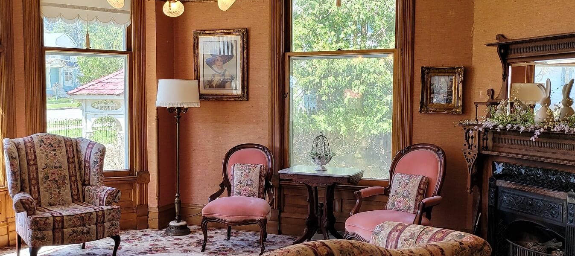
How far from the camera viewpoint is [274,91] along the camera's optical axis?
5.62 metres

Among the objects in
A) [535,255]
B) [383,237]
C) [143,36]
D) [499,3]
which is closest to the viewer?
[383,237]

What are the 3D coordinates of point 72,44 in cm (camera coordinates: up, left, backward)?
(86, 219, -544)

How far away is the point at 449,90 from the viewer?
16.5 ft

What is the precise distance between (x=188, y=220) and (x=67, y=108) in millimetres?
1789

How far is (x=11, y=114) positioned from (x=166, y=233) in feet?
6.26

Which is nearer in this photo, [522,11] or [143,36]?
[522,11]

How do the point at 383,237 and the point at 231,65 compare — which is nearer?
the point at 383,237

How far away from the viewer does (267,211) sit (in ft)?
16.1

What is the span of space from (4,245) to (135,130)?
169cm

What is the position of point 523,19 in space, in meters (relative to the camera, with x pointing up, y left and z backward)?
(0.87, -1.91, -4.45)

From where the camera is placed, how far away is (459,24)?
5.01 metres

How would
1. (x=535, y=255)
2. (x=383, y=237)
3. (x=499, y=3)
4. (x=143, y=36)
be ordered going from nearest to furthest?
(x=383, y=237)
(x=535, y=255)
(x=499, y=3)
(x=143, y=36)

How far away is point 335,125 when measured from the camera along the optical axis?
557cm

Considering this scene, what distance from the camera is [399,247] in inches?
98.1

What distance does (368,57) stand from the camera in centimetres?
542

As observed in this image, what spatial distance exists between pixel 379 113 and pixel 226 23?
6.20 ft

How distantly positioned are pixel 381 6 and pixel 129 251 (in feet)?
11.1

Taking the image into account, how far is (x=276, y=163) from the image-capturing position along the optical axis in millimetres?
5652

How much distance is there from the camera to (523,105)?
14.2ft

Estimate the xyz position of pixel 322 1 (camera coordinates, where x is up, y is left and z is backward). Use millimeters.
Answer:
(1300, -354, -5601)

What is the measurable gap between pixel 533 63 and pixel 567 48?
0.33 metres
